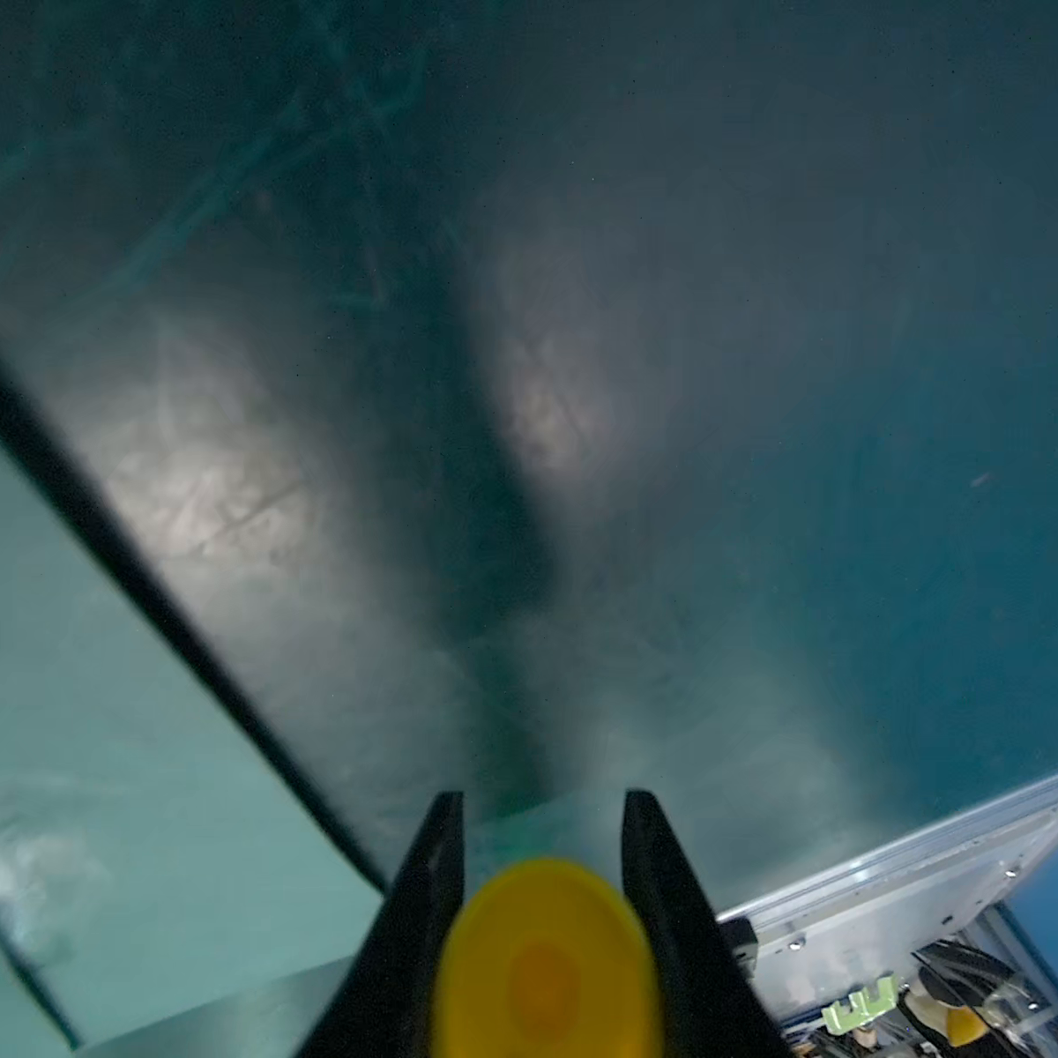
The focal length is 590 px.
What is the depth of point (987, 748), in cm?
25.6
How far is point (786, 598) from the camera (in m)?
0.140
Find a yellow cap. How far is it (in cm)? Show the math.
Location: (545, 975)
Endpoints: (441, 958), (651, 958)
Size in the image = 651 - 441 = 210 px
Actual size ≈ 2.6 cm
Distance from the camera = focal length × actual size / size in the image = 590 × 2.6 / 210 = 7.3 cm
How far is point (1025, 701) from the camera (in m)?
0.230
